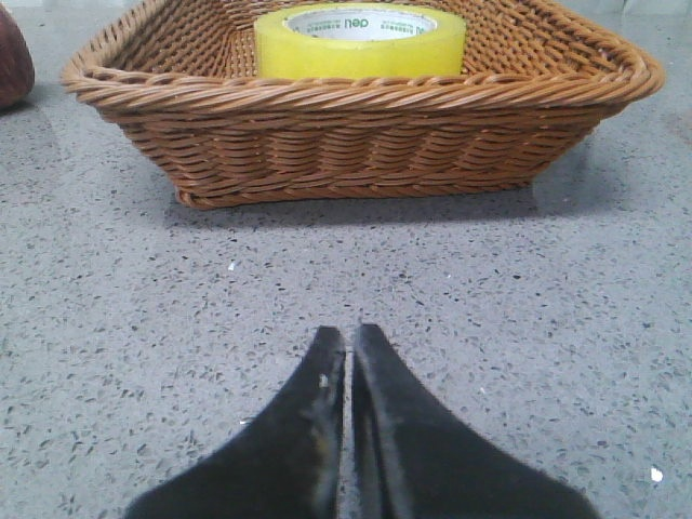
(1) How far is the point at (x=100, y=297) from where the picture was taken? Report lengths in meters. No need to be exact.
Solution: 0.20 m.
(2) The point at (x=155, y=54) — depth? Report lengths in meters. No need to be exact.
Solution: 0.29 m.
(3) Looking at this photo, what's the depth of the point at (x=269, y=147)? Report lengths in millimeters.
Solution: 219 mm.
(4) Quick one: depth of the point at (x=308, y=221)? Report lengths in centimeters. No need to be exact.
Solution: 24 cm.
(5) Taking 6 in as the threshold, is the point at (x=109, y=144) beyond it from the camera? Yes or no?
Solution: Yes.
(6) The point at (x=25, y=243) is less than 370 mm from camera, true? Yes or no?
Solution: Yes.
